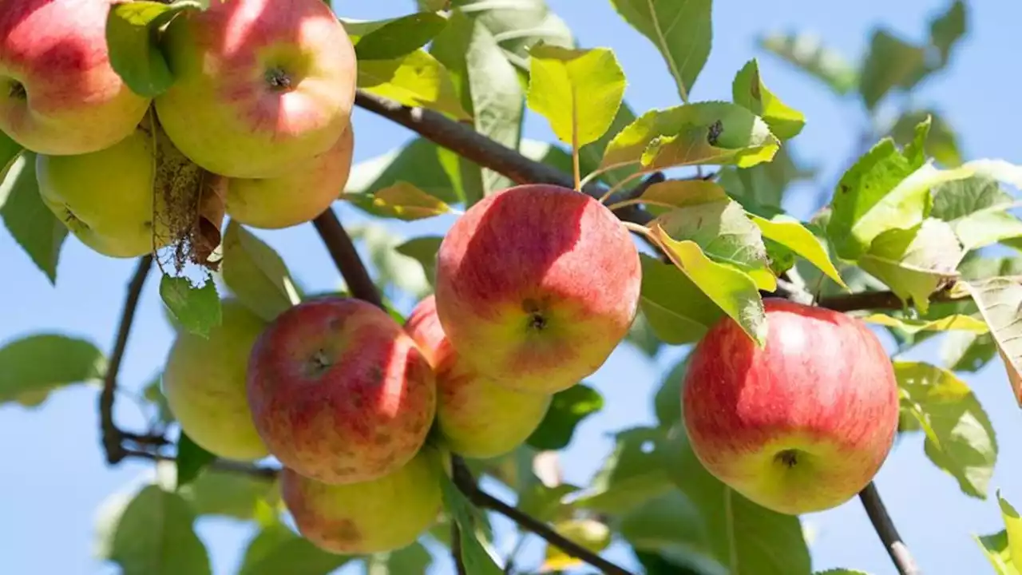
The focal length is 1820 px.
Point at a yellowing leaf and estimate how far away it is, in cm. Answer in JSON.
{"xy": [576, 90], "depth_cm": 63.1}
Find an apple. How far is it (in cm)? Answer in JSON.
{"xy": [792, 406], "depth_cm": 62.8}
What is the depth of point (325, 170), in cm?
64.7
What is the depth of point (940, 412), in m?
0.72
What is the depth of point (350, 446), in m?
0.66
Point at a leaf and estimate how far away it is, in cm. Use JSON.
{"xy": [692, 138], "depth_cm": 62.6}
